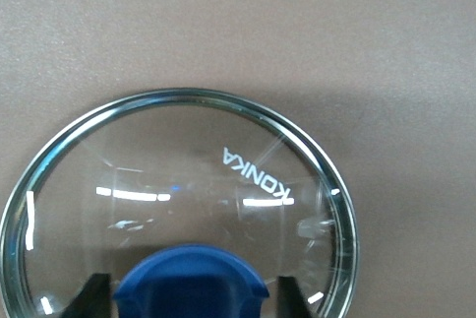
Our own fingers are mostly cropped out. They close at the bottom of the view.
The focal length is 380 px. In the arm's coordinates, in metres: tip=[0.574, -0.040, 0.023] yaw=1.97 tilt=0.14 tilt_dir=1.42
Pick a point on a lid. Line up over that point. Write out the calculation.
Lid: pixel (160, 169)
Spot straight below the gripper: (193, 306)
Error right in the picture ≈ -0.013 m
Error up in the picture ≈ 0.055 m
Picture right, in the arm's axes = (cos(yaw), sin(yaw)) = (cos(1.97), sin(1.97)) = (-0.389, 0.921)
Picture up, in the arm's axes = (-sin(yaw), cos(yaw)) = (-0.921, -0.389)
Move = error right * picture right + error up * picture up = -0.013 * (-0.389, 0.921) + 0.055 * (-0.921, -0.389) = (-0.046, -0.033) m
New position = tip + move = (0.574, -0.040) + (-0.046, -0.033) = (0.528, -0.073) m
Length of the move = sqrt((-0.046)^2 + (-0.033)^2) = 0.057 m
Already lined up (within 0.02 m)? 0.057 >= 0.02, so no
